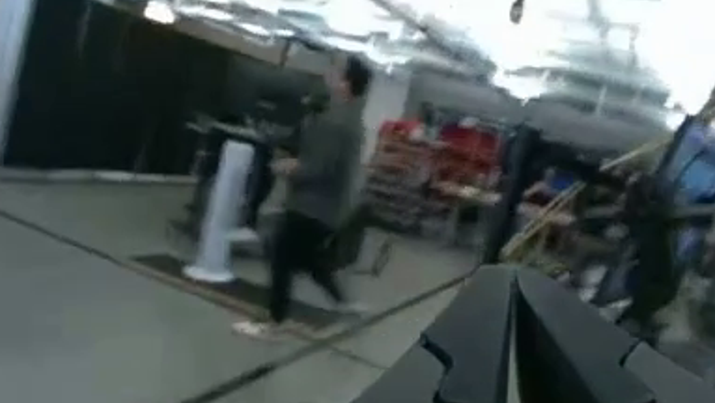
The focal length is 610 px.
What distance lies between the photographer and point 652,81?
4.077 meters

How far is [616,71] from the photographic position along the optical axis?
413.8 cm

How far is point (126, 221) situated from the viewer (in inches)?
159.63

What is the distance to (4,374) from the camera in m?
2.302

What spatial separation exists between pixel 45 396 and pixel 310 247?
45.22 inches

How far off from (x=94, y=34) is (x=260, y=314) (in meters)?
2.826

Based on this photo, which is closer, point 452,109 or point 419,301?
point 419,301

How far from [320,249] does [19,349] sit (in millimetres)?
1206

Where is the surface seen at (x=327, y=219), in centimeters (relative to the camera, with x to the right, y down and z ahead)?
(-12.3, 7.9, 281.0)

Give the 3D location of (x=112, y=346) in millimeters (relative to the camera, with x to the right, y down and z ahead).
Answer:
(-954, 574, 2592)

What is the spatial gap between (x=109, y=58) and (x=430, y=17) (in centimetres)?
241.4

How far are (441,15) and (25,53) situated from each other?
9.686 ft

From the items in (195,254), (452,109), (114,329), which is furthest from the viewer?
(452,109)

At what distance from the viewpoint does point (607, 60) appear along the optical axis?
162.87 inches

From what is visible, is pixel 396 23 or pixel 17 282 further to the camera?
pixel 396 23

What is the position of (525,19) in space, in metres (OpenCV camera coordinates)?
(1.224, -1.328, 4.242)

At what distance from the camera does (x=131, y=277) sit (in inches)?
128.50

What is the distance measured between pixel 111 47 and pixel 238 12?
955mm

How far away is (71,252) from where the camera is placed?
11.261ft

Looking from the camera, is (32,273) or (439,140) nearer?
(32,273)

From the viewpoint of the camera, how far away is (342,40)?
15.837 ft

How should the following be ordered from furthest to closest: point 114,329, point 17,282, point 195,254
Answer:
point 195,254 → point 17,282 → point 114,329

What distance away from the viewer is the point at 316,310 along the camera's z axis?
10.545 ft
